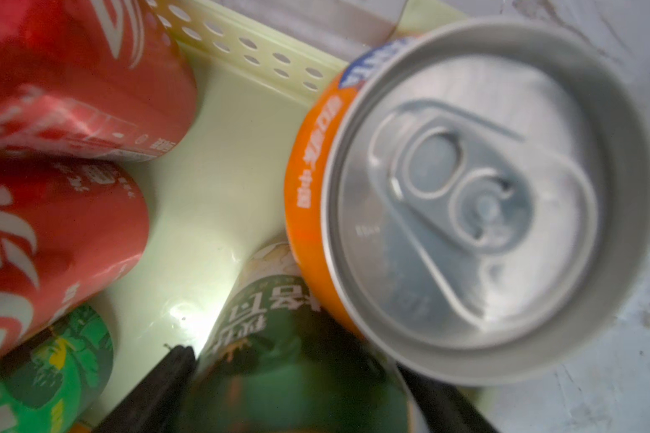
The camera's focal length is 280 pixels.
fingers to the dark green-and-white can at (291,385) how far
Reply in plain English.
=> About 4.1 cm straight-line.
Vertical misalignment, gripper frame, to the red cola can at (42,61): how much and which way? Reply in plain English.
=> 8.5 cm up in the tool frame.
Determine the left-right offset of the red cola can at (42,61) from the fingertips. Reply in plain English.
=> 5.2 cm to the left, approximately.
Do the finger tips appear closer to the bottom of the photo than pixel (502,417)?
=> No.
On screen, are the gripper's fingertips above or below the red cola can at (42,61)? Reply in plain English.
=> In the photo, the gripper's fingertips are below the red cola can at (42,61).
